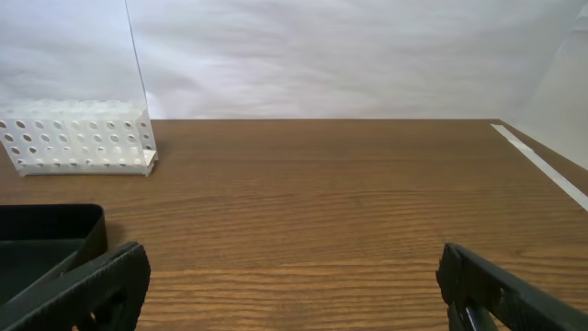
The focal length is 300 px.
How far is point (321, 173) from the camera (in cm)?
46.7
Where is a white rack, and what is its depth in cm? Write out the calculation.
Pixel: (66, 137)
Edge pixels: (79, 100), (79, 173)
Apparent span = 173 - 100 = 73 px
Real span ≈ 10.3 cm
Depth = focal length * real span / apparent span = 300 * 10.3 / 73 = 42.3 cm
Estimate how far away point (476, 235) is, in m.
0.37
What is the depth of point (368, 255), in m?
0.33
